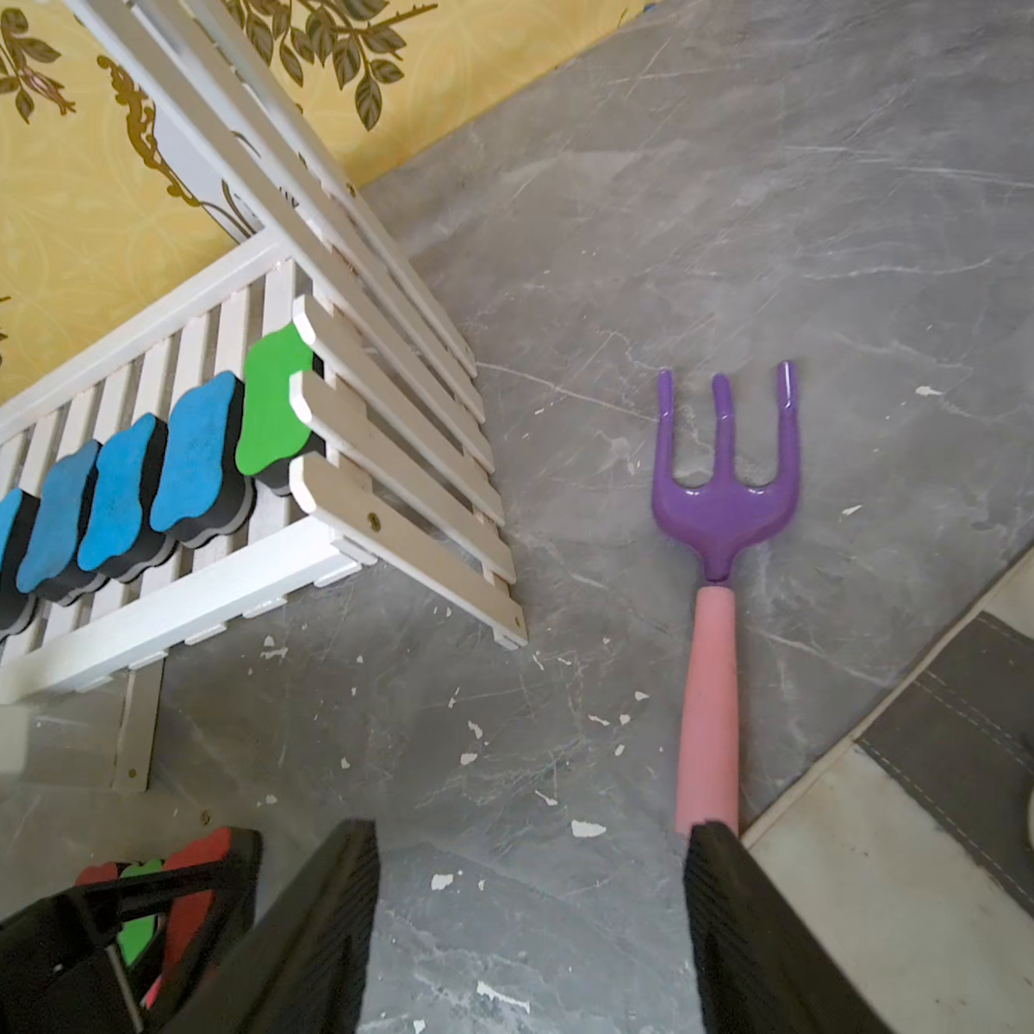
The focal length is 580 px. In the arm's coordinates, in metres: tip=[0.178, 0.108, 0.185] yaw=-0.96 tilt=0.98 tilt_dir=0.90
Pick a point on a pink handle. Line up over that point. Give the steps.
Pink handle: pixel (706, 784)
Going straight down, the gripper lands at: (695, 836)
Gap right in the picture ≈ 0.010 m
Gap up in the picture ≈ 0.018 m
Picture right, in the arm's axes = (cos(yaw), sin(yaw)) = (cos(-0.96), sin(-0.96)) = (0.574, -0.819)
Picture up, in the arm's axes = (-sin(yaw), cos(yaw)) = (0.819, 0.574)
Move = gap right · picture right + gap up · picture up = 0.010 · (0.574, -0.819) + 0.018 · (0.819, 0.574) = (0.020, 0.002) m
Goal = tip + move = (0.178, 0.108) + (0.020, 0.002) = (0.198, 0.110) m
Length of the move = √(0.020² + 0.002²) = 0.02010 m
Lined up before moving (within 0.02 m)? 0.02010 ≥ 0.02, so no
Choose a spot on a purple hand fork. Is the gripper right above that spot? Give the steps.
Purple hand fork: pixel (723, 514)
Going straight down, the gripper lands at: (695, 836)
Gap right in the picture ≈ 0.031 m
Gap up in the picture ≈ 0.133 m
Picture right, in the arm's axes = (cos(yaw), sin(yaw)) = (cos(-0.96), sin(-0.96)) = (0.574, -0.819)
Picture up, in the arm's axes = (-sin(yaw), cos(yaw)) = (0.819, 0.574)
Move = gap right · picture right + gap up · picture up = 0.031 · (0.574, -0.819) + 0.133 · (0.819, 0.574) = (0.127, 0.051) m
Goal = tip + move = (0.178, 0.108) + (0.127, 0.051) = (0.305, 0.159) m
Length of the move = √(0.127² + 0.051²) = 0.137 m
Lined up (within 0.02 m)? 0.137 ≥ 0.02, so no
